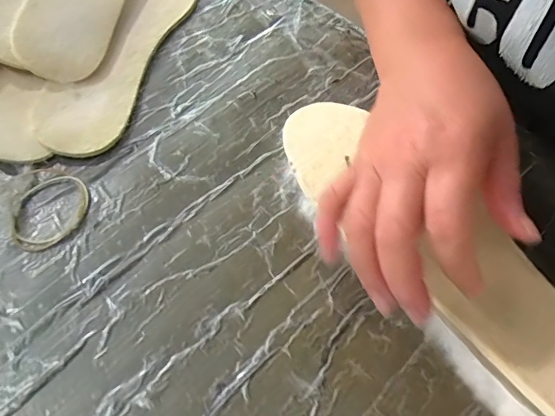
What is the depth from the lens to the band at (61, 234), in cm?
29.8
